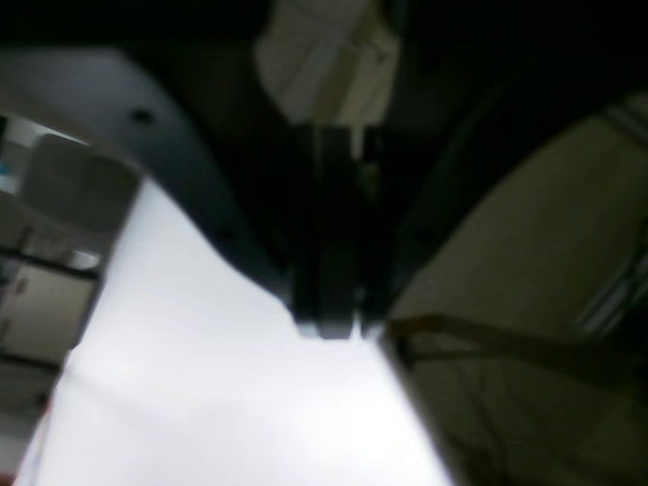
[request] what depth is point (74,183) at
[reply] About 2.046 m from the camera.
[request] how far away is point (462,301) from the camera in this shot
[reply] Roughly 1.119 m.
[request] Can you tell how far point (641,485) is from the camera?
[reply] 0.723 m, roughly.
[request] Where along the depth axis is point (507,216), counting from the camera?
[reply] Roughly 1.105 m from the viewpoint.
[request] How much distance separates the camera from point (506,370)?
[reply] Somewhere near 0.967 m.
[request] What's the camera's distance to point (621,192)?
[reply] 0.913 m from the camera.
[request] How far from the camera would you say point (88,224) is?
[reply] Looks like 2.145 m.
